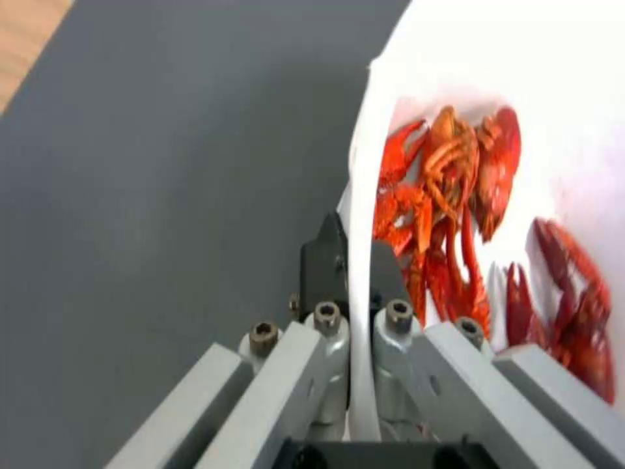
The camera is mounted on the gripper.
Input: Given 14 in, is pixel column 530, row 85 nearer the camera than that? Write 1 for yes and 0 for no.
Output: 1
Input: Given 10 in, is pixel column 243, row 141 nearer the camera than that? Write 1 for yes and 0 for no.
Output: 1
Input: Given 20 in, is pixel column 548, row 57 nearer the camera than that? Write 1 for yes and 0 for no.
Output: 1
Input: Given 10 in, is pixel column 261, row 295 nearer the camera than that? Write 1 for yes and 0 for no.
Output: 1
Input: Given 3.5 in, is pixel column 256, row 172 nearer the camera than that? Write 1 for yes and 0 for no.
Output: 0
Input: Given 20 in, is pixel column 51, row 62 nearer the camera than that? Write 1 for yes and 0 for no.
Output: 1
